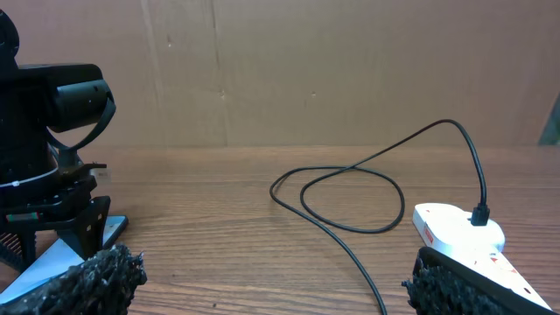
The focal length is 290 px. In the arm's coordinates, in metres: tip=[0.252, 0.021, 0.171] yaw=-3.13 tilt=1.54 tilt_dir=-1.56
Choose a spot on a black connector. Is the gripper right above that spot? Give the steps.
Black connector: pixel (481, 211)
Going straight down, the gripper lands: below the image
Error right in the image ≈ 0.208 m
Error up in the image ≈ 0.170 m
Image right, in the arm's axes = (cos(yaw), sin(yaw)) = (cos(-3.13), sin(-3.13)) = (-1.000, -0.012)
Image up, in the arm's axes = (-sin(yaw), cos(yaw)) = (0.012, -1.000)
Move = error right * image right + error up * image up = 0.208 * (-1.000, -0.012) + 0.170 * (0.012, -1.000) = (-0.206, -0.172) m
Target = tip + move = (0.252, 0.021) + (-0.206, -0.172) = (0.046, -0.151) m
Length of the move = sqrt((-0.206)^2 + (-0.172)^2) = 0.268 m
Lined up (within 0.02 m)? 0.268 >= 0.02, so no
